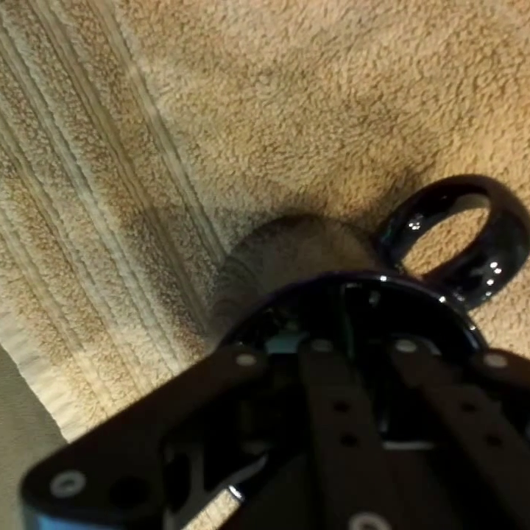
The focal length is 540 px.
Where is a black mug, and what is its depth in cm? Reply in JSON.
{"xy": [313, 282], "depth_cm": 14.3}
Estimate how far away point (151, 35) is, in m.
0.212
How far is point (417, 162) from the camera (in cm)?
22.2
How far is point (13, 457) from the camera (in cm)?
116.1
